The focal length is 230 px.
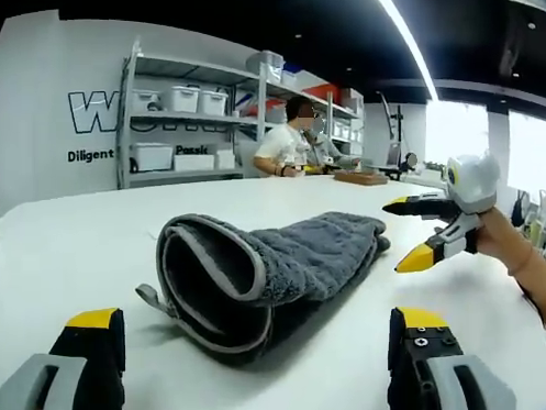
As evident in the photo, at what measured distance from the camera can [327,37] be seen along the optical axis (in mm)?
2798

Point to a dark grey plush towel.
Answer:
[271,265]

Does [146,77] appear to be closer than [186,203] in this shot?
No

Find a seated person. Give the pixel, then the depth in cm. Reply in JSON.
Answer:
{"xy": [288, 144], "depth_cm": 162.3}

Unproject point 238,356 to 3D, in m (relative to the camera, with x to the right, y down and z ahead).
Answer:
(-0.023, 0.111, 0.143)

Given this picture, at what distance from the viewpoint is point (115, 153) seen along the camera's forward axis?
2021 mm

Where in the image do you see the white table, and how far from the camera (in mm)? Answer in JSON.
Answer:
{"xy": [63, 232], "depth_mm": 311}

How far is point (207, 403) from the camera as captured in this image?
9.8 cm

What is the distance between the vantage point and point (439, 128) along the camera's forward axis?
14.630ft

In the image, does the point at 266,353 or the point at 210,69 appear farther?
the point at 210,69

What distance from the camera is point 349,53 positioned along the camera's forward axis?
10.632 feet

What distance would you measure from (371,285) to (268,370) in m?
0.170

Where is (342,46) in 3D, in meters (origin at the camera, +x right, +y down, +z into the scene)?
(1.181, -2.563, 3.039)

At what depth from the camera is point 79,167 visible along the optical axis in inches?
68.87

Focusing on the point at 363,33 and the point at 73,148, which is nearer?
the point at 73,148

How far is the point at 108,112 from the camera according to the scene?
1.860m

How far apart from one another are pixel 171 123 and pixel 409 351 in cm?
284.0

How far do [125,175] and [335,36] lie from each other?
335.0cm

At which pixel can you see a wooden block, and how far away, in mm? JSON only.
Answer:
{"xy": [359, 177], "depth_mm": 1319}

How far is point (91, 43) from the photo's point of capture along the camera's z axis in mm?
1454

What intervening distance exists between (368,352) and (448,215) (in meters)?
0.240
